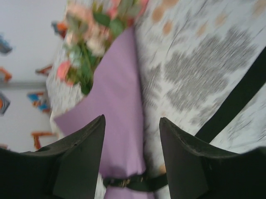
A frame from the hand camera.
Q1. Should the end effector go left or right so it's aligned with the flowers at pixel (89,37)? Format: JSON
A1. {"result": "left"}

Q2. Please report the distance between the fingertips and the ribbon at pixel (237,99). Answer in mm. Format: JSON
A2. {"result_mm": 162}

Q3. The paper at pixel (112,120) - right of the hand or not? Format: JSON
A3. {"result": false}

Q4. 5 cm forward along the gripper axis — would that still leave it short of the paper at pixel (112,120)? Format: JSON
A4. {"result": true}

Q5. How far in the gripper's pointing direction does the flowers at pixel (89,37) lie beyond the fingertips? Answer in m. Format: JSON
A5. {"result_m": 0.296}

